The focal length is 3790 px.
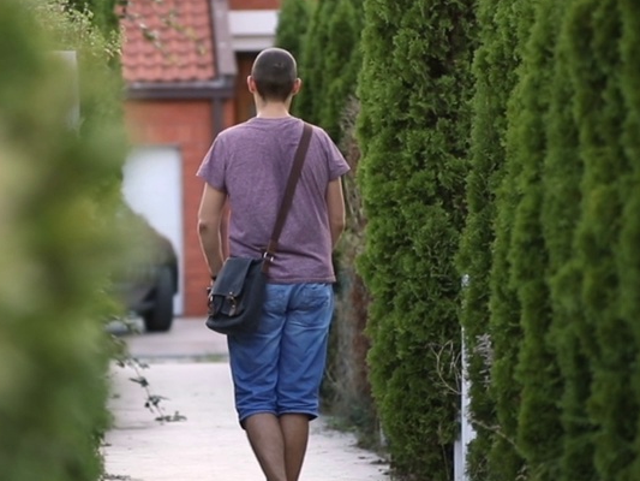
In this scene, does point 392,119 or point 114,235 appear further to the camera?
point 392,119

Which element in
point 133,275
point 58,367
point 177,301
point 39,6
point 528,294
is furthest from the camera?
point 177,301

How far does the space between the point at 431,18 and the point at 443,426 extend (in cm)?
200

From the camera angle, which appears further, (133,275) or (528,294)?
(528,294)

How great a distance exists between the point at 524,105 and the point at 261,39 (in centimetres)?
4558

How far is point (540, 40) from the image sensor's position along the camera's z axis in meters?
12.6

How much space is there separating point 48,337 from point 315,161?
10954 mm

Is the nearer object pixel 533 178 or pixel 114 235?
pixel 114 235

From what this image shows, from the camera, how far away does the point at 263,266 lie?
629 inches

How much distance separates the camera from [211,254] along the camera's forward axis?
54.8ft

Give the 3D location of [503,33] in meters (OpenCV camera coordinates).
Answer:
(0.75, -0.84, 15.47)

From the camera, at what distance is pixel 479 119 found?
16259 mm

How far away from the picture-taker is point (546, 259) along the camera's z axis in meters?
12.8

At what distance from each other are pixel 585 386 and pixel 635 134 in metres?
1.57

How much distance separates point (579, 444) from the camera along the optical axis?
37.3 ft

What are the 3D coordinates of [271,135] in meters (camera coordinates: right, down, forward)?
(-0.21, -0.45, 16.21)

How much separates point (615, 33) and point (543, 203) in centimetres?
172

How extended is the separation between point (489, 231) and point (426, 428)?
259 centimetres

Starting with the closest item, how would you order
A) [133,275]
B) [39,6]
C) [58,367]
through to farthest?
[58,367]
[133,275]
[39,6]

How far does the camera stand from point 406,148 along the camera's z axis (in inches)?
730

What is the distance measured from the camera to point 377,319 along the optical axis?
19.4 meters

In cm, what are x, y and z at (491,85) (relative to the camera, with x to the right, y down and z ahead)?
(72, -65, 1603)

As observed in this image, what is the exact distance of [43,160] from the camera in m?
5.96
